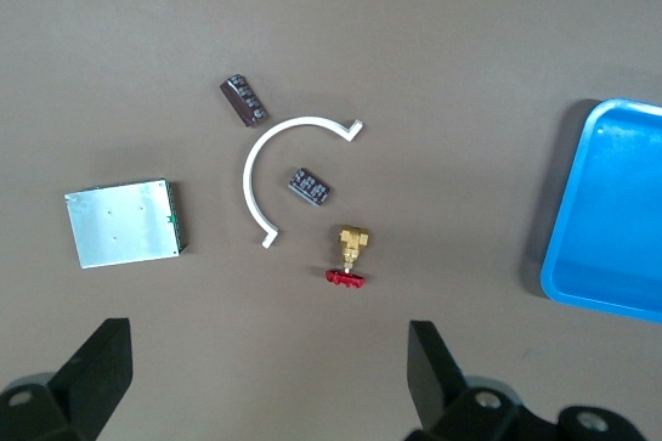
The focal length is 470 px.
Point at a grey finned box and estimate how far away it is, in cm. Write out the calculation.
Position in the image: (126, 222)
Edges: (72, 231), (175, 216)
Size in the image = sqrt((175 - 72)^2 + (231 - 216)^2) = 104 px
Real size: about 13.2 cm
Distance from the camera = focal length * real size / size in the image = 470 * 13.2 / 104 = 59.7 cm
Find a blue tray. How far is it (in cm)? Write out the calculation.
Position in the image: (615, 254)
Edges: (610, 311), (651, 106)
Size in the image = sqrt((651 - 610)^2 + (311 - 106)^2) = 209 px
Real size: about 25.9 cm
Distance from the camera = focal length * real size / size in the image = 470 * 25.9 / 209 = 58.2 cm
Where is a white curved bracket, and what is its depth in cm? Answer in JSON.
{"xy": [307, 120], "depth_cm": 58.7}
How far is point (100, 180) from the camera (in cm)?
61.6
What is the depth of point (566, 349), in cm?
63.6
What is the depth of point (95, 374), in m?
0.125
